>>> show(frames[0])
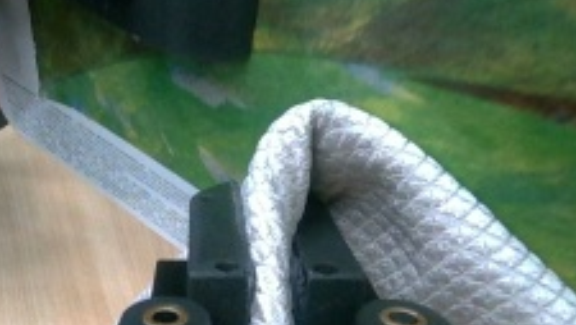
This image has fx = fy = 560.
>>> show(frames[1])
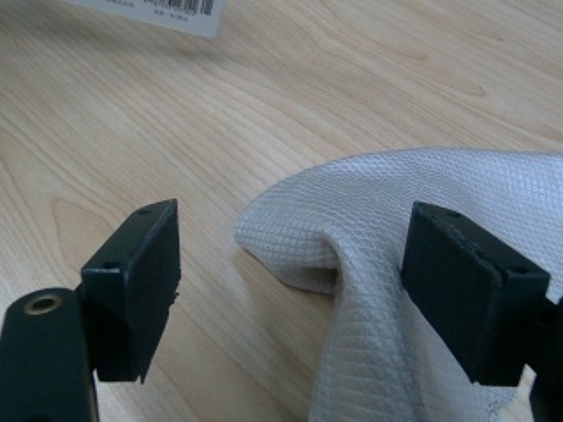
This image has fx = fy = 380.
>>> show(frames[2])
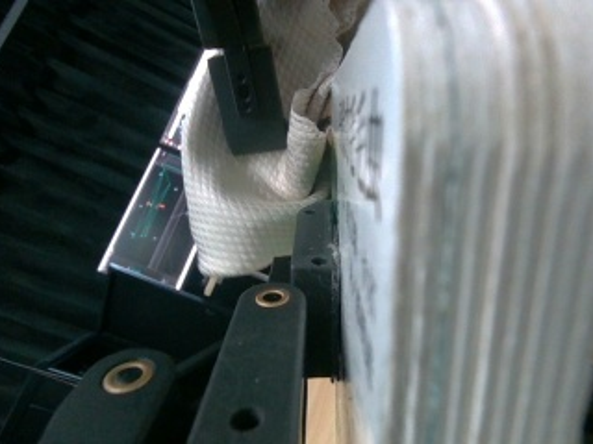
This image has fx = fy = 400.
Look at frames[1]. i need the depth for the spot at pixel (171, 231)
93 mm
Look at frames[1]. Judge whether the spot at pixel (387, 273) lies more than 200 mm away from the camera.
no
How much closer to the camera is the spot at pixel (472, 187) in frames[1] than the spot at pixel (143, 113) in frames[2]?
1899 mm
